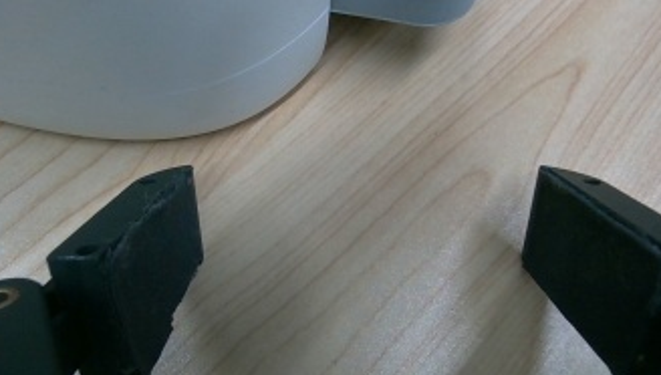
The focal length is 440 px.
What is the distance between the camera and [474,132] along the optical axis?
0.12 m

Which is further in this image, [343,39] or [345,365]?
[343,39]

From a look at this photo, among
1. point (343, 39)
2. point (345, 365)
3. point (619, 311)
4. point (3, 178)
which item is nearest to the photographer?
point (619, 311)

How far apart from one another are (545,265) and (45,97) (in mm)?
115

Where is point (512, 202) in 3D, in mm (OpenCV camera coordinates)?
(46, 4, 110)

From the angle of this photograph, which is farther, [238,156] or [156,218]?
[238,156]

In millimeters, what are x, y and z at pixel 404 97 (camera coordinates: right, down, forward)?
(21, -25, 125)

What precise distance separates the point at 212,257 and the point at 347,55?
7.1cm

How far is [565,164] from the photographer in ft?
0.38

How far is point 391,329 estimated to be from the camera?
9.6cm

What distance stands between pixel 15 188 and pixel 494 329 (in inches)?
4.82

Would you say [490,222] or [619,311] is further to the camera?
[490,222]

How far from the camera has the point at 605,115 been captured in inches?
4.82

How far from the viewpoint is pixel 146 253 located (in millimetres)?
71

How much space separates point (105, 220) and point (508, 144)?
9.9 cm

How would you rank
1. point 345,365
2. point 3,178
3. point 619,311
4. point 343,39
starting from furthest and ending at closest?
point 343,39, point 3,178, point 345,365, point 619,311

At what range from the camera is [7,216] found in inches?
4.25

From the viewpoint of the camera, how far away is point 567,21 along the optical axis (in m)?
0.14

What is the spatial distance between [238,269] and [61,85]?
5.7 centimetres

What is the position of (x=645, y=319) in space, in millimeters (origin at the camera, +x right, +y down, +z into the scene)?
(45, 19, 61)

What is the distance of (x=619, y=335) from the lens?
6.6 centimetres

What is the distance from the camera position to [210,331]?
0.10m

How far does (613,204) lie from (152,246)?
0.08m
